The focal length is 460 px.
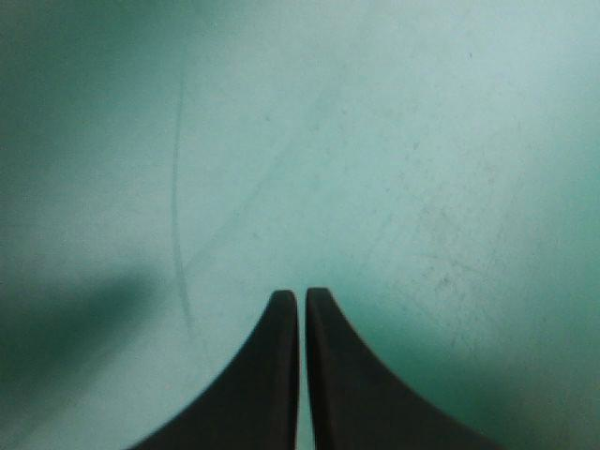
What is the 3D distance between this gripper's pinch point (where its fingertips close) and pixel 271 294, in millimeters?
69

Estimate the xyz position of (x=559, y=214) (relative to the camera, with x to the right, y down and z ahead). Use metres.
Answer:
(0.190, 0.009, 0.338)

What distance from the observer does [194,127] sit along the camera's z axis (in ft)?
0.57

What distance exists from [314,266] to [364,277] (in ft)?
0.10

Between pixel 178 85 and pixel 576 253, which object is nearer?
pixel 178 85

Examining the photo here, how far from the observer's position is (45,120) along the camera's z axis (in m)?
0.15

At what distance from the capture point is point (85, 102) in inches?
6.02

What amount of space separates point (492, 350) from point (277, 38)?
8.41 inches

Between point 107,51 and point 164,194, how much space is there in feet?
0.17

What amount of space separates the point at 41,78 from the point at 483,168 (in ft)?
0.79

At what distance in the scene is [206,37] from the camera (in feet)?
0.59

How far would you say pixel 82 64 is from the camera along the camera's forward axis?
0.503 ft

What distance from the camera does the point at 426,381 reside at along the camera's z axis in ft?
0.78

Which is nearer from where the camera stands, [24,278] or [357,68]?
[24,278]

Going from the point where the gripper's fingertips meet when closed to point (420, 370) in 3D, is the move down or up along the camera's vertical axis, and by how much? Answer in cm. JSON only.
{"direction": "down", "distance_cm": 5.4}

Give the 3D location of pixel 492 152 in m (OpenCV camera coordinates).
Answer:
(0.123, -0.031, 0.293)

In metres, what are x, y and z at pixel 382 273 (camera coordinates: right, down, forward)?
(0.042, 0.035, 0.227)

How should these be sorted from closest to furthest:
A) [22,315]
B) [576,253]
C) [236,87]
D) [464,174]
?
[22,315], [236,87], [464,174], [576,253]

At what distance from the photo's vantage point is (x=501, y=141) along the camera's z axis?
0.984ft

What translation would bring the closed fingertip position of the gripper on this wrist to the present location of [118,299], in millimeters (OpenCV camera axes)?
(-60, 1, 33)

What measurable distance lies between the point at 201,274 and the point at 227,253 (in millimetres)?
13

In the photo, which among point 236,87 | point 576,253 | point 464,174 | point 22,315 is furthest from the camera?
point 576,253

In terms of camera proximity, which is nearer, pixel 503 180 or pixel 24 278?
pixel 24 278

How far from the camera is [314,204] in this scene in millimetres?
205

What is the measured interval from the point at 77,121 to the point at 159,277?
0.06m

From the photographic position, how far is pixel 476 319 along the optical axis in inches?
10.57

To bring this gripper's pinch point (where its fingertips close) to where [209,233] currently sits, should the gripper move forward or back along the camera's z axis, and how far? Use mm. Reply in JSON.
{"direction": "forward", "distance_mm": 54}
